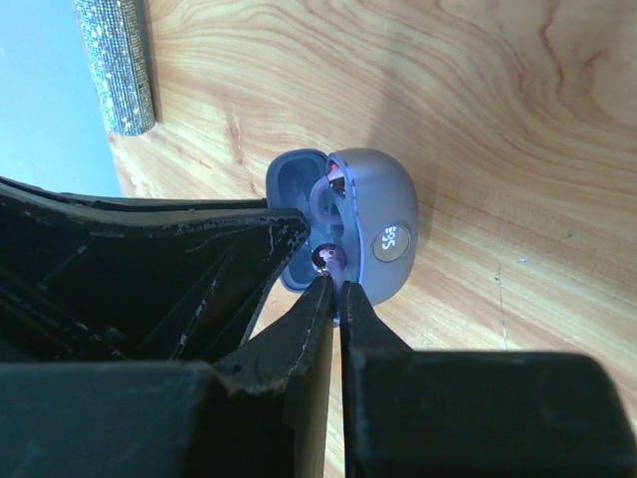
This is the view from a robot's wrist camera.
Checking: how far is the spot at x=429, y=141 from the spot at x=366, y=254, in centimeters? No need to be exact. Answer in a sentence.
The straight-line distance between the spot at x=429, y=141 and the spot at x=366, y=254 is 5 centimeters.

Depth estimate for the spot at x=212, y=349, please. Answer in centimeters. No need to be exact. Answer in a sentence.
From the lens, the spot at x=212, y=349 is about 14 centimeters away.

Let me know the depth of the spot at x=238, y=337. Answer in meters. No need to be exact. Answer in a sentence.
From the viewpoint of this photo, the spot at x=238, y=337 is 0.15 meters away.

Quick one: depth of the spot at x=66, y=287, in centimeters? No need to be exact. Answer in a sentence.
Looking through the camera, the spot at x=66, y=287 is about 10 centimeters away.

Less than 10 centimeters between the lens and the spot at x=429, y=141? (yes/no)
no

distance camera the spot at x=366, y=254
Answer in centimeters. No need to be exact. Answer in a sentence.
The z-distance from the camera to the spot at x=366, y=254 is 15 centimeters.

